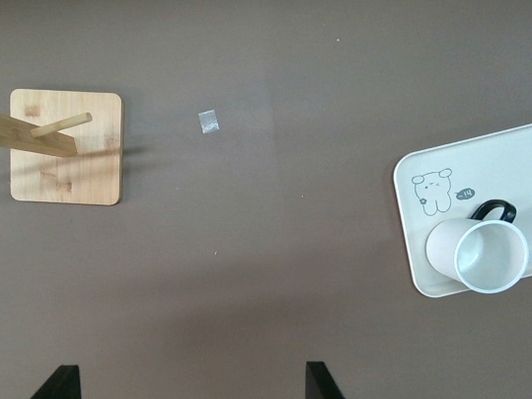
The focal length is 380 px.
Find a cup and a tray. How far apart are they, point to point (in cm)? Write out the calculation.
Cup: at (483, 253), depth ≈ 56.8 cm
Tray: at (443, 183), depth ≈ 55.7 cm
Difference across the image ≈ 12.3 cm
Depth difference = 56.8 - 55.7 = 1.1 cm
Distance = √(difference across the image² + depth difference²) = √(12.3² + 1.1²) = 12.3 cm
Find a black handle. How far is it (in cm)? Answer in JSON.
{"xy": [489, 205], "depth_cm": 54.2}
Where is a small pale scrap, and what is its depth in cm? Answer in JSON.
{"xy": [208, 117], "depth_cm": 55.1}
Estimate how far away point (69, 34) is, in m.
0.542
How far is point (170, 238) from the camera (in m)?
0.567
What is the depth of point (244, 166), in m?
0.557
